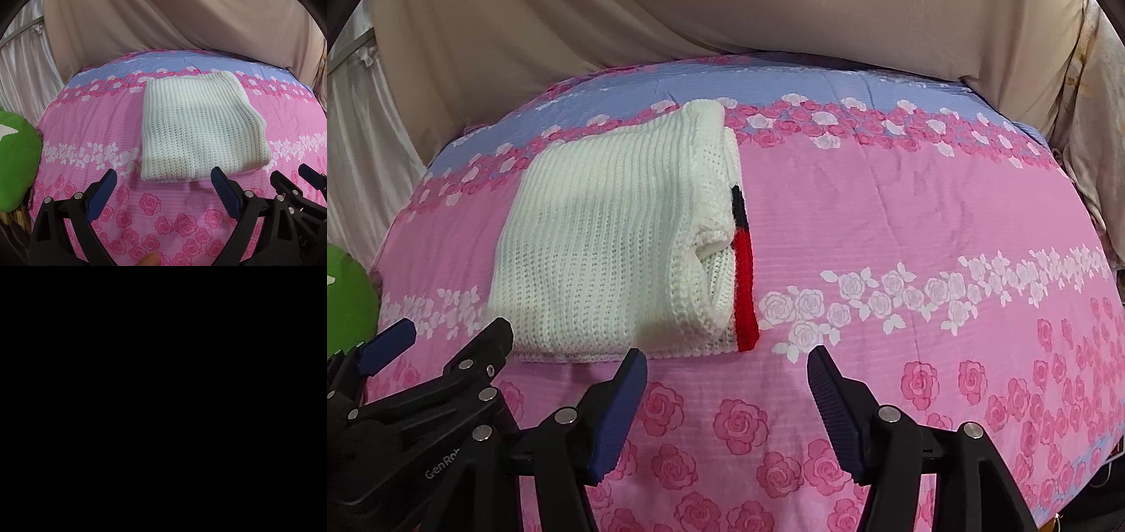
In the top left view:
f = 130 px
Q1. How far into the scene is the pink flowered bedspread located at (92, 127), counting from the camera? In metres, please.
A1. approx. 0.282 metres

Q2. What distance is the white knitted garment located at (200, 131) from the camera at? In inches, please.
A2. approx. 7.1 inches

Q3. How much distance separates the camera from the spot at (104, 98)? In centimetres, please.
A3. approx. 34.6 centimetres

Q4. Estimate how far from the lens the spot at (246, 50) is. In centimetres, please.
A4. approx. 39.5 centimetres

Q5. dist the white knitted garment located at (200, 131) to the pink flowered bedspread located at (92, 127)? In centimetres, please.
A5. approx. 25.6 centimetres

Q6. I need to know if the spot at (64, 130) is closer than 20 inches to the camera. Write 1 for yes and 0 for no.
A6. 1

